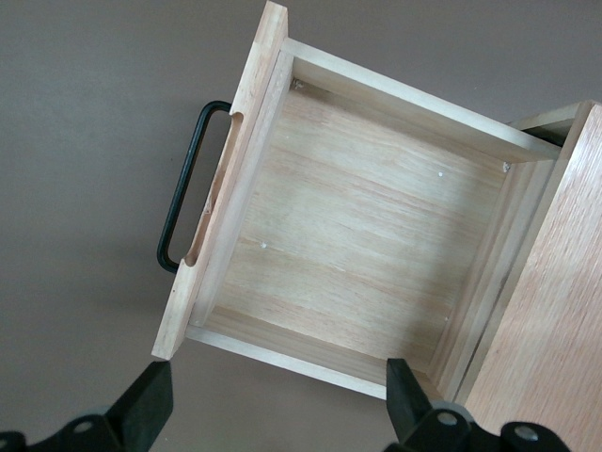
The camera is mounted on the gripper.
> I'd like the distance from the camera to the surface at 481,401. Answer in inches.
12.6in
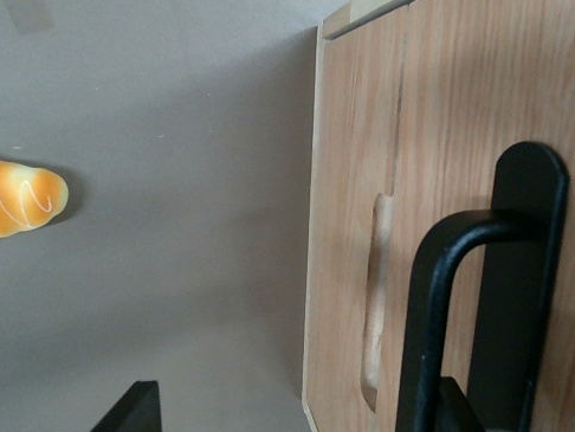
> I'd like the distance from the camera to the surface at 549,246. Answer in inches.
4.7in
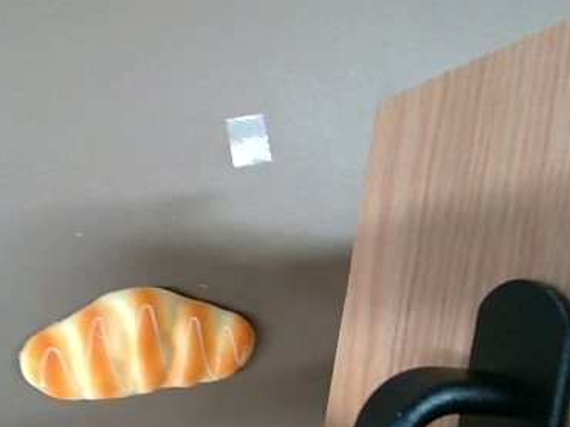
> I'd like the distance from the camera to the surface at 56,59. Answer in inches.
13.6in
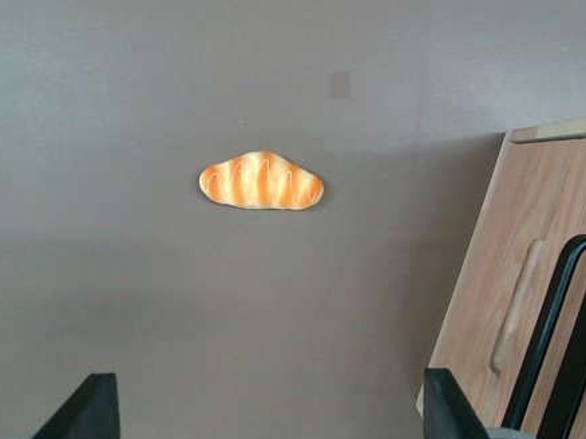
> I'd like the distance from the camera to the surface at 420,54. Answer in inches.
22.7in
